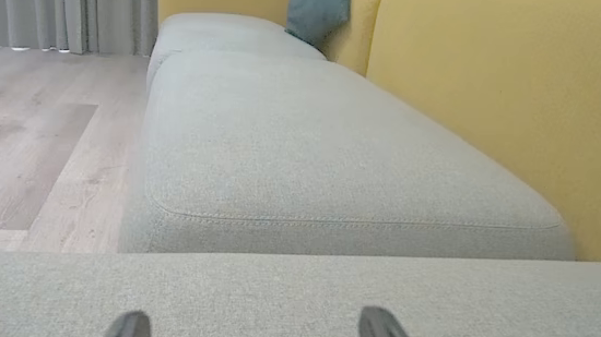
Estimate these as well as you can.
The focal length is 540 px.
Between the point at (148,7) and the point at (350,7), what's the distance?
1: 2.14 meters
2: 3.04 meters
1: 2.14 meters
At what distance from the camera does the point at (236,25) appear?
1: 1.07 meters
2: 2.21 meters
2: 2.21 meters
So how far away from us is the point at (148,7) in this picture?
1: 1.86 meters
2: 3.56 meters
2: 3.56 meters
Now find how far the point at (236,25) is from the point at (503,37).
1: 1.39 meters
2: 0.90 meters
1: 1.39 meters
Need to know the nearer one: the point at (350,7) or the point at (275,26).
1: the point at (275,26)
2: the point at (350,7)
2: the point at (350,7)
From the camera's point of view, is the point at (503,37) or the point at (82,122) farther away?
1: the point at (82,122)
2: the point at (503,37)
1: the point at (82,122)
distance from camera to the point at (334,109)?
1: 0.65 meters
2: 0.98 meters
2: 0.98 meters
